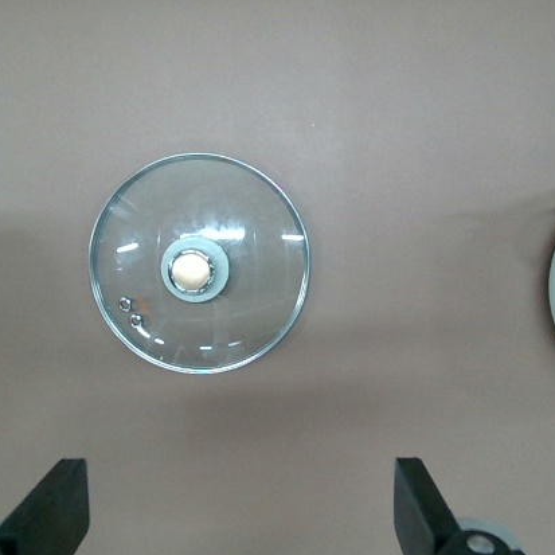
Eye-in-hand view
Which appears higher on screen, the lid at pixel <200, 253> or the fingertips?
the lid at pixel <200, 253>

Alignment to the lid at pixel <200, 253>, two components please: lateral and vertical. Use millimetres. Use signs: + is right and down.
-65, -51

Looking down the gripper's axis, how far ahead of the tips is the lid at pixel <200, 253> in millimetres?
361

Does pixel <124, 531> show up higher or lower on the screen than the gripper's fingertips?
lower

